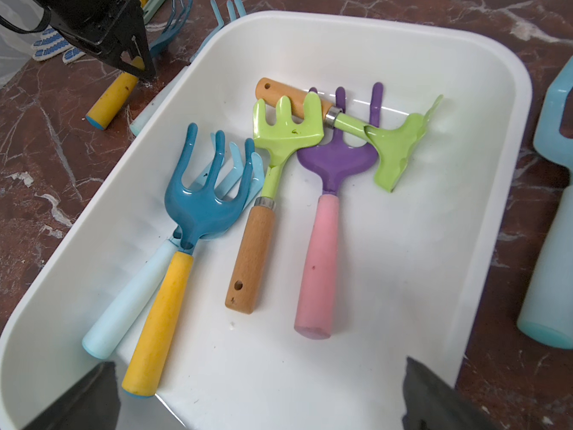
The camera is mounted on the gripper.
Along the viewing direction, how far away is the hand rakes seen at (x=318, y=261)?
Approximately 213 mm
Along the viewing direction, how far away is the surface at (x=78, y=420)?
Approximately 71 mm
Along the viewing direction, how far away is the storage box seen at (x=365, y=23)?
Approximately 235 mm
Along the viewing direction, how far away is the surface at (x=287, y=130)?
Approximately 274 mm
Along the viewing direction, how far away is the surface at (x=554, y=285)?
Approximately 192 mm
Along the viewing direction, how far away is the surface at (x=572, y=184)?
Approximately 223 mm
